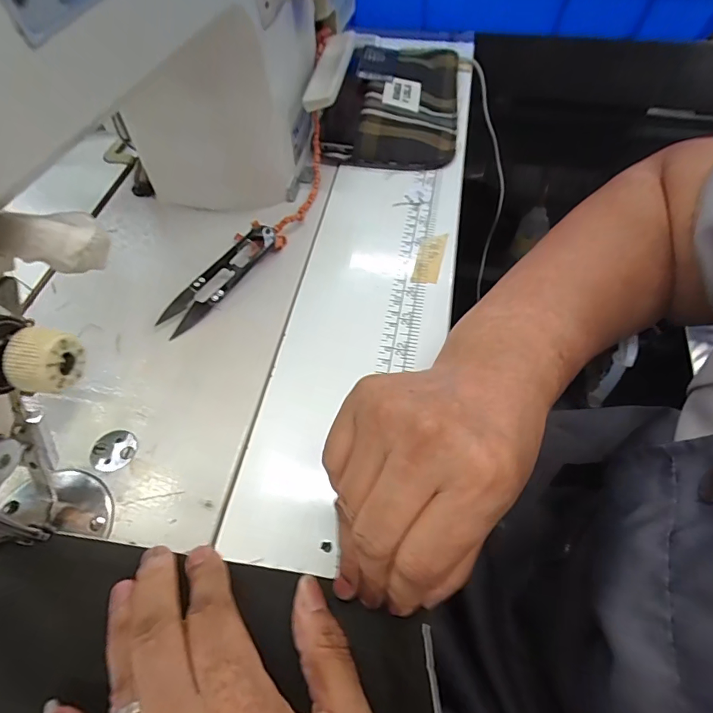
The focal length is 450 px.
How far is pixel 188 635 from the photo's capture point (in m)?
0.17

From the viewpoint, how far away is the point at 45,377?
13.5 cm

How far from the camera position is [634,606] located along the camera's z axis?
188mm

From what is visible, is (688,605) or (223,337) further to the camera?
(223,337)

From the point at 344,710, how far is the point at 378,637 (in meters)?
0.04

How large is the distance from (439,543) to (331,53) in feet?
1.25

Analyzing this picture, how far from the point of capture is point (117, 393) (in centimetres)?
27.6

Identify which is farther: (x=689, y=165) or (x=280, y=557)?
(x=689, y=165)

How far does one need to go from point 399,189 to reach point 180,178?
0.566 ft

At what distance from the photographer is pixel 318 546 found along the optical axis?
8.74 inches

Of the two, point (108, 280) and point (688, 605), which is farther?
point (108, 280)

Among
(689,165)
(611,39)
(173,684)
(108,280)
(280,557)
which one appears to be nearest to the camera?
(173,684)

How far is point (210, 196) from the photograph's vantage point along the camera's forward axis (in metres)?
0.36

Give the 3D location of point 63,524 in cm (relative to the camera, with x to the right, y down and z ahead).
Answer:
(-14.9, 8.6, 23.1)

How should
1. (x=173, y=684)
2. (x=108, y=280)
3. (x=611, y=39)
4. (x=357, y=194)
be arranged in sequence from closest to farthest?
(x=173, y=684) → (x=108, y=280) → (x=357, y=194) → (x=611, y=39)

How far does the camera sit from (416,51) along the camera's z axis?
1.708ft

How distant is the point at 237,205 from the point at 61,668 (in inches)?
12.27

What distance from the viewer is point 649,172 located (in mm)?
292

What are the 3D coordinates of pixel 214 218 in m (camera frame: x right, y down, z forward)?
(-0.113, -0.110, 0.368)

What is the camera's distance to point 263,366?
0.947 feet

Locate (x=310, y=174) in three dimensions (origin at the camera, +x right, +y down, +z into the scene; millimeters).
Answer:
(-38, -156, 393)

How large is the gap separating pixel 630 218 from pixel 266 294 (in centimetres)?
23.9

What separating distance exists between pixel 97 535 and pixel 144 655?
0.281 ft
